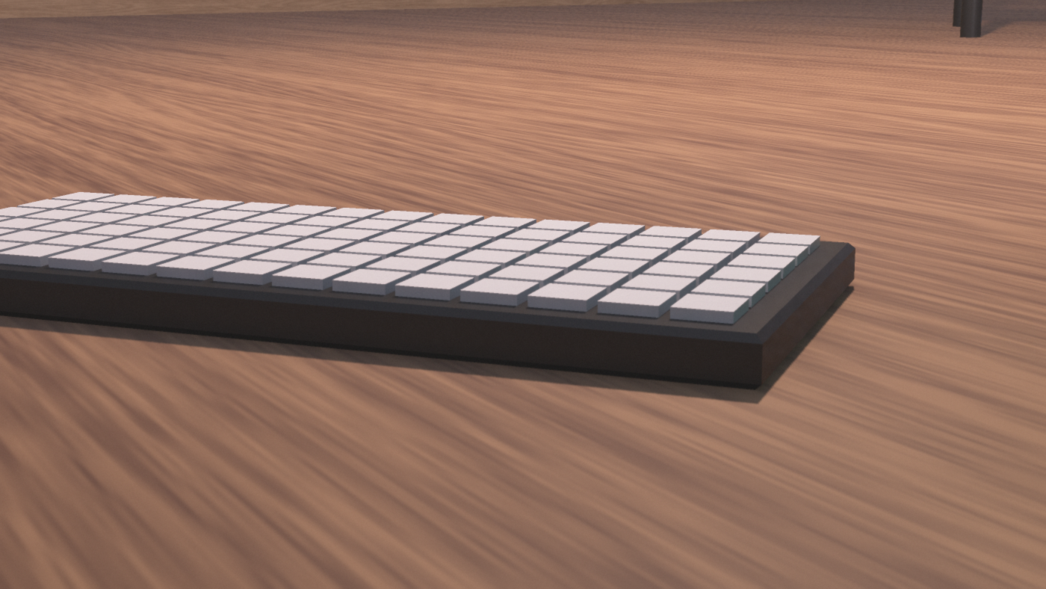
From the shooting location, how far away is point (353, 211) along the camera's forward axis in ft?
1.682

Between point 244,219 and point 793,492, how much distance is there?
27.0 cm

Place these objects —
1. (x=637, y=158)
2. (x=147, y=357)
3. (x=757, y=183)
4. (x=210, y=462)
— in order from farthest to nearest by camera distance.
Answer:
(x=637, y=158)
(x=757, y=183)
(x=147, y=357)
(x=210, y=462)

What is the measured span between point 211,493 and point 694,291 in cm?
14.7

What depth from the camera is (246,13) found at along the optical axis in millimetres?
3427

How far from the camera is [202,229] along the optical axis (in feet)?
1.579

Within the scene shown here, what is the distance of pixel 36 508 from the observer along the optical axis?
28.0 cm

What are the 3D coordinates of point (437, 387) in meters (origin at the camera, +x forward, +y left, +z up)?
(0.358, 0.021, -0.023)

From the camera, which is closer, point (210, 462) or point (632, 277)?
point (210, 462)

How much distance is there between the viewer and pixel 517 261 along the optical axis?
1.413ft

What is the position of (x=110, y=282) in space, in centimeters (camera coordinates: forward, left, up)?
(41.8, 11.7, 0.3)

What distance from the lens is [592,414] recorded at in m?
0.336

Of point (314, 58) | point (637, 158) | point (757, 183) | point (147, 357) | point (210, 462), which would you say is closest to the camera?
point (210, 462)

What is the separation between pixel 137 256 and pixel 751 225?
9.82 inches

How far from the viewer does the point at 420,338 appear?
0.383m

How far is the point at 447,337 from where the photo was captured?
0.380 metres

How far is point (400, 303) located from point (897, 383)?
5.01 inches

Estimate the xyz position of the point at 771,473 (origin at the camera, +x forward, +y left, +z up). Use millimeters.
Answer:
(296, -50, -36)

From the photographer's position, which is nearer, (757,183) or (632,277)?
(632,277)

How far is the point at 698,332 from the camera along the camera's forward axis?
1.167 ft

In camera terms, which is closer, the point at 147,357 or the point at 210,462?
the point at 210,462

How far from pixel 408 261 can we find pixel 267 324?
4.8 cm

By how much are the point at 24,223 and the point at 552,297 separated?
0.690 feet
